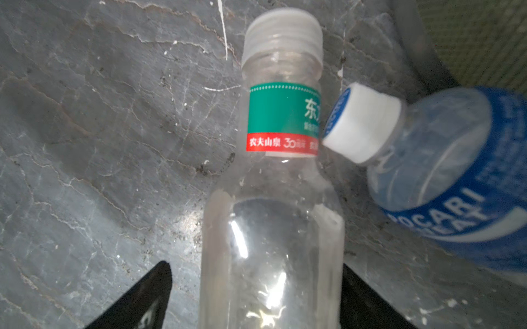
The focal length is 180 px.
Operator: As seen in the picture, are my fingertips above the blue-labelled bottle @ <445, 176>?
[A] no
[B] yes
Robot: [A] no
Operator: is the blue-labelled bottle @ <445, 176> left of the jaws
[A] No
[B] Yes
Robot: [A] No
